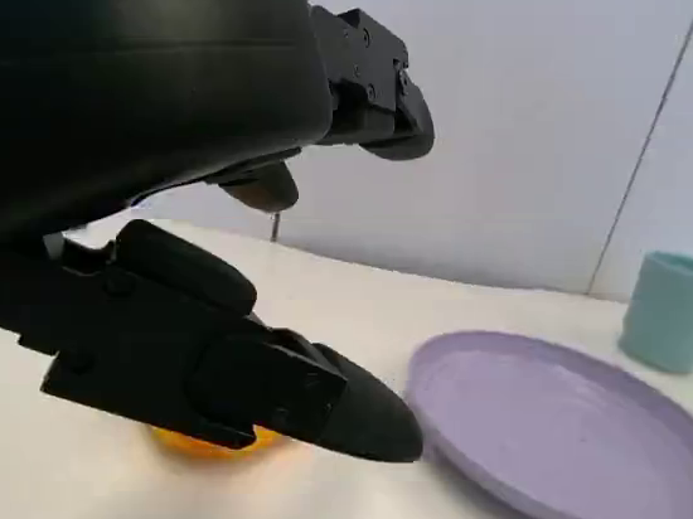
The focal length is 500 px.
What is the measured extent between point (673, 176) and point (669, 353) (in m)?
0.233

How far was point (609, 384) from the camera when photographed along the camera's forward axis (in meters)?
0.393

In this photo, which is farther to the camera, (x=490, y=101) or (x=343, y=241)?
(x=343, y=241)

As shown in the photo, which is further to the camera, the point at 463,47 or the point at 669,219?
the point at 669,219

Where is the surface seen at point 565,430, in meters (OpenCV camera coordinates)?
(0.155, 0.122, 0.353)

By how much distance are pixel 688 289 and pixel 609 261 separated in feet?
0.623

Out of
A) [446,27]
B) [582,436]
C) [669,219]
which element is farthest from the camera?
[669,219]

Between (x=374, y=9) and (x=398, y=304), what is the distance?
1.037 ft

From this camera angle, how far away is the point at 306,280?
1.822ft

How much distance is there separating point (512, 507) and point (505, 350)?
0.156m

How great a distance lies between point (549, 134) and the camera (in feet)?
1.883

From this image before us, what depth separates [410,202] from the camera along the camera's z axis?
616mm

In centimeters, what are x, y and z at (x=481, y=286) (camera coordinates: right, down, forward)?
(17.8, 3.6, 65.8)

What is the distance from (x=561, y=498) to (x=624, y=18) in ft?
1.591

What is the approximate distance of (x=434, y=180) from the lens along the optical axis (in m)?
0.604

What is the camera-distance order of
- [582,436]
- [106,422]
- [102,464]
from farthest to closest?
[582,436] > [106,422] > [102,464]

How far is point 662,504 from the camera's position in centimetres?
29.7

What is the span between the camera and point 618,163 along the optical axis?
1.918 ft

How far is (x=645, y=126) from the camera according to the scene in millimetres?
565

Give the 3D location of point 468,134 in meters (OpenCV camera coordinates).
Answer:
(0.140, -0.146, 0.578)

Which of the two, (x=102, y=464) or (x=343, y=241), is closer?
(x=102, y=464)

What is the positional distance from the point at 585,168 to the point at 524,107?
0.106 meters

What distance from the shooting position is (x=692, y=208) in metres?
0.605
